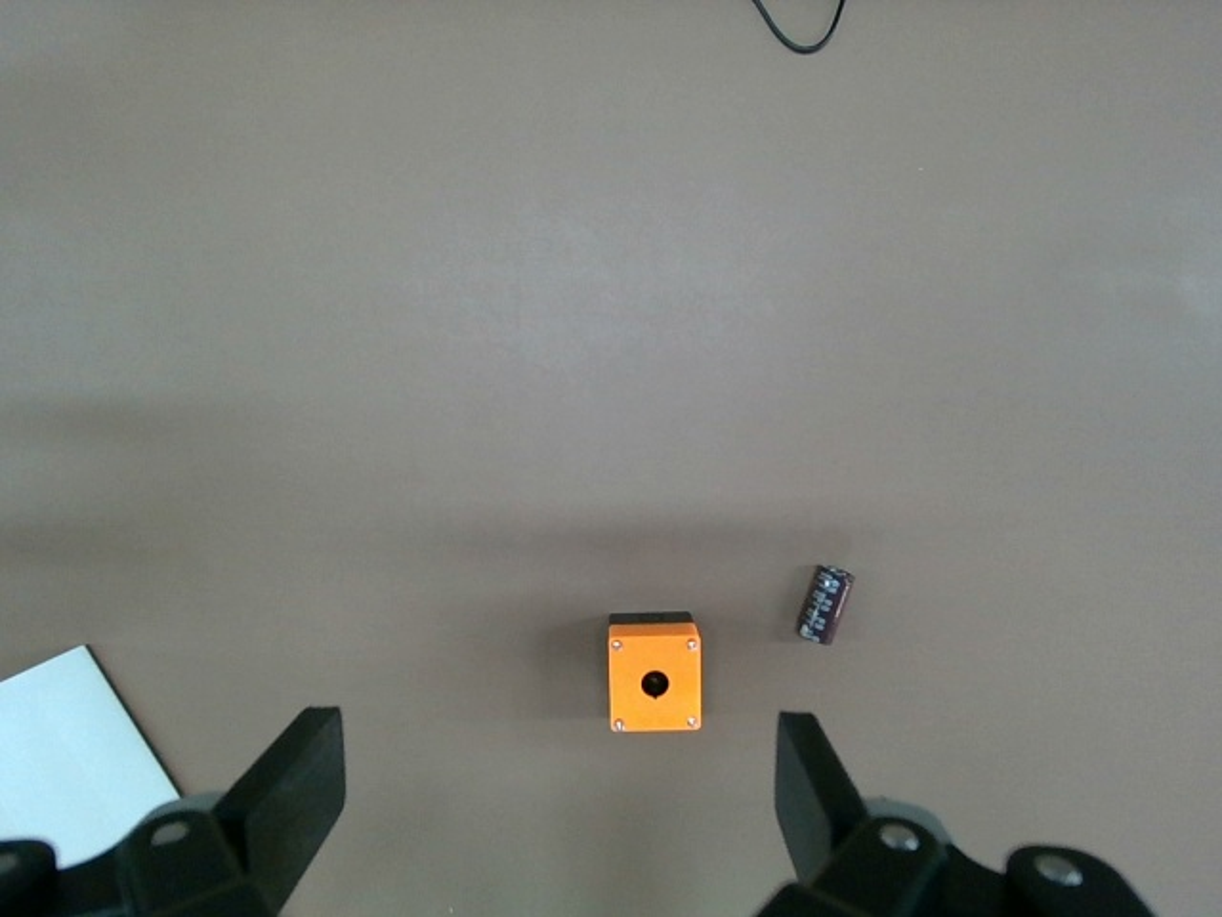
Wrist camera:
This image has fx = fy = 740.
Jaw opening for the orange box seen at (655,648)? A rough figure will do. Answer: 3 in
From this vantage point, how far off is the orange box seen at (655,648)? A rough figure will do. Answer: 23 in
